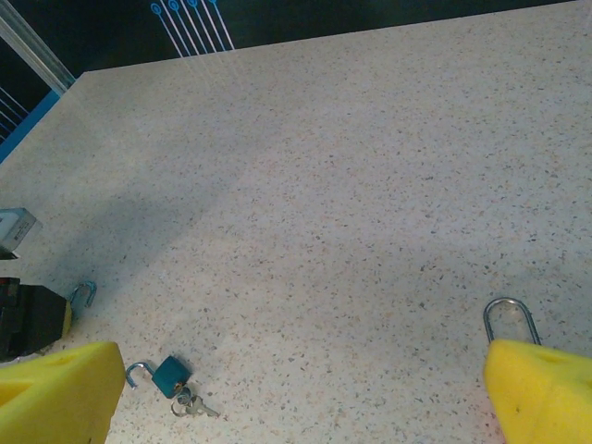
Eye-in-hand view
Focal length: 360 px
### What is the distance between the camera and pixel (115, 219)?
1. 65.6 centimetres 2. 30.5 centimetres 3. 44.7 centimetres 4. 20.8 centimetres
3

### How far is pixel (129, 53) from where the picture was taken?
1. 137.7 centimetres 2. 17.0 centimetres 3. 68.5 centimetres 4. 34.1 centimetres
3

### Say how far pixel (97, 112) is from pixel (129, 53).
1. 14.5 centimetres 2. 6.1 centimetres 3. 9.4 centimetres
1

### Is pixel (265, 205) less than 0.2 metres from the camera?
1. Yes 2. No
2

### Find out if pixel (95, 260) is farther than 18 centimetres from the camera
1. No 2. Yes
2

